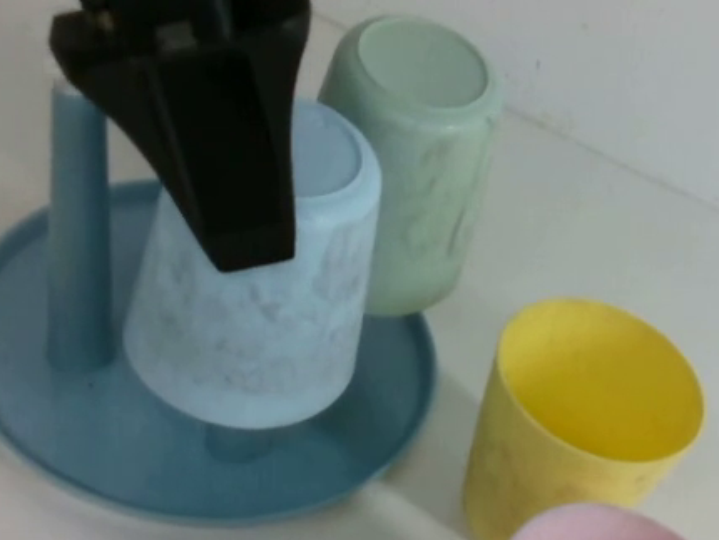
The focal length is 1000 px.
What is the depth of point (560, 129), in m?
0.59
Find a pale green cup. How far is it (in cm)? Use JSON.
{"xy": [422, 168], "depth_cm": 32.7}
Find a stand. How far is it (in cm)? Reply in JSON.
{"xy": [35, 402], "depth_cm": 35.9}
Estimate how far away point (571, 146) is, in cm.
58.4
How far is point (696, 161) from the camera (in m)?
0.57
